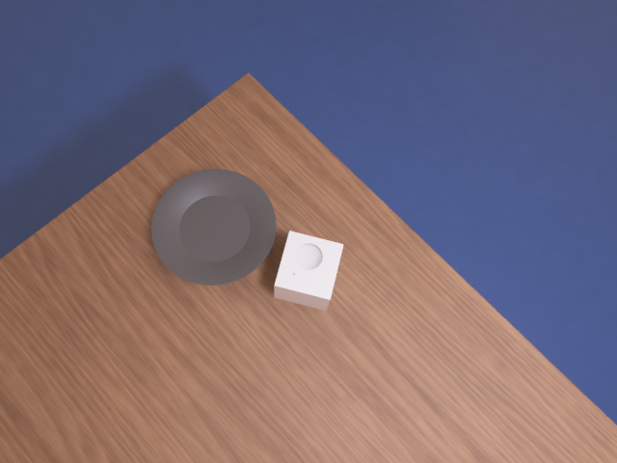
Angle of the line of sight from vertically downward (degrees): 20
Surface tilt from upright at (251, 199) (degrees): 73
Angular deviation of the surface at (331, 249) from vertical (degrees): 90
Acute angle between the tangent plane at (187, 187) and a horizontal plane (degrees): 16
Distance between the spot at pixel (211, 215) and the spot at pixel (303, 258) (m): 0.195
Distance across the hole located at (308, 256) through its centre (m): 0.045
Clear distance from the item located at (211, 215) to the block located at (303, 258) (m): 0.025
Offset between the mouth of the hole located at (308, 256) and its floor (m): 0.012
